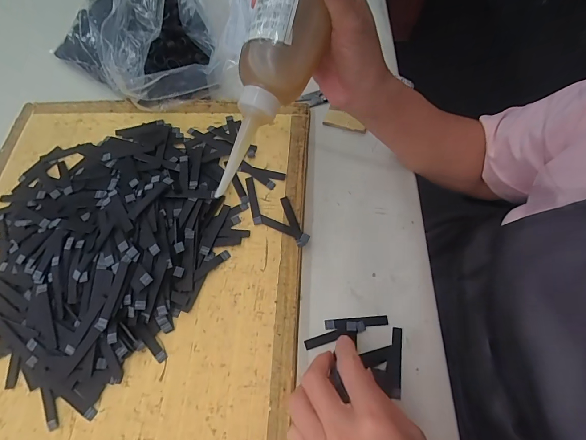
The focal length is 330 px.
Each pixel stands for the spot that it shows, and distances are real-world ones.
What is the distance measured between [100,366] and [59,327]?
5.6 cm

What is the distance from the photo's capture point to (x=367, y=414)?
21.3 centimetres

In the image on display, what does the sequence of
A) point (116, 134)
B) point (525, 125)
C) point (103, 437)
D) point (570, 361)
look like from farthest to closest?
point (116, 134) > point (525, 125) > point (103, 437) > point (570, 361)

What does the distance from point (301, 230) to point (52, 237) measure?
256 mm

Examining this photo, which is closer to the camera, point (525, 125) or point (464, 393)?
point (525, 125)

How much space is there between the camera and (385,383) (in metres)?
0.301

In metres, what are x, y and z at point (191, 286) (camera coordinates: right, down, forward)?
(-0.101, 0.066, 0.324)

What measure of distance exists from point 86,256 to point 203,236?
0.360 ft

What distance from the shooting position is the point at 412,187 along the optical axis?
377mm

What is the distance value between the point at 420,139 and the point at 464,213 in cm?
23.1

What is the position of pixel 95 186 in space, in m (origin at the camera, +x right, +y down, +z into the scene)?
(-0.223, -0.038, 0.369)

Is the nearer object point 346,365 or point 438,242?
point 346,365

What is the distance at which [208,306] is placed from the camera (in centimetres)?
32.2

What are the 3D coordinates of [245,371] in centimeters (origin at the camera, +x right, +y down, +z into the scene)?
(-4.3, 13.7, 29.7)

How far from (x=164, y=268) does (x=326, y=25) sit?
24.9cm

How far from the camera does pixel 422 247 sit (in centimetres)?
34.8

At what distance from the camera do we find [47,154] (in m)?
0.403

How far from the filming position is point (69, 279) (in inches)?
12.30

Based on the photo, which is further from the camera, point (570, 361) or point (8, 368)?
point (8, 368)

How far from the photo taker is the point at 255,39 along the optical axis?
0.222 m

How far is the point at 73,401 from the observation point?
292 millimetres

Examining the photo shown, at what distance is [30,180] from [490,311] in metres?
0.529

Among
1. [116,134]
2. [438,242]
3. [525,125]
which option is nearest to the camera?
[525,125]
